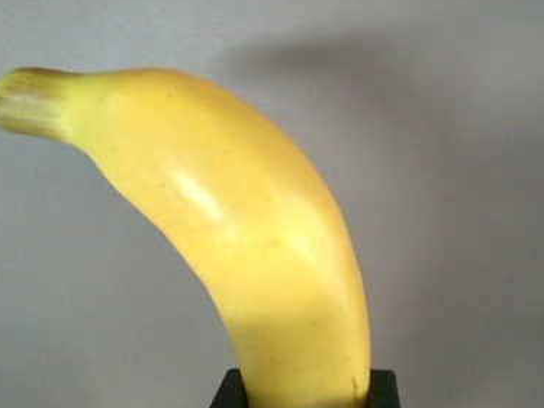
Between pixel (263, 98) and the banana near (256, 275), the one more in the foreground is the banana near (256, 275).
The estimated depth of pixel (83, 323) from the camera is 11.9 in.
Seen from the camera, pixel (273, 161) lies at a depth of 5.1 in.
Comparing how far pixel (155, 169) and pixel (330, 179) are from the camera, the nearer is pixel (155, 169).
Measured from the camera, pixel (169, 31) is 9.8 in away.
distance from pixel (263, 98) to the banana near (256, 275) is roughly 5.3 in
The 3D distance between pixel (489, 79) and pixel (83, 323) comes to 9.2 in.
